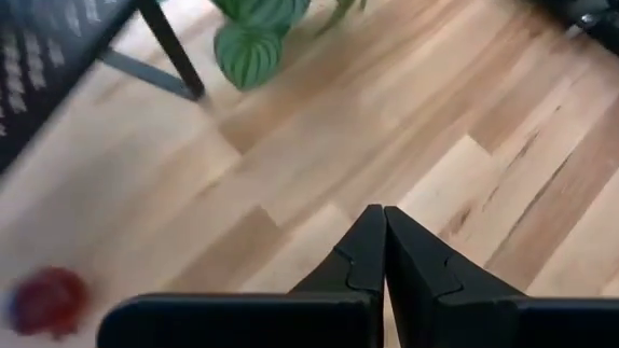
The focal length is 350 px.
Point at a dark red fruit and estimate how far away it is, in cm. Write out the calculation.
Position in the image: (49, 300)
Endpoints: (45, 331), (53, 267)
Size in the image = sqrt((53 - 45)^2 + (331 - 267)^2) = 64 px
True size: about 4.5 cm
Distance = focal length * true size / size in the image = 350 * 4.5 / 64 = 24.6 cm
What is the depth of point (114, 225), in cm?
30.0
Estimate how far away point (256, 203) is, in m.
0.31
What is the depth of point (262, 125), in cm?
33.7
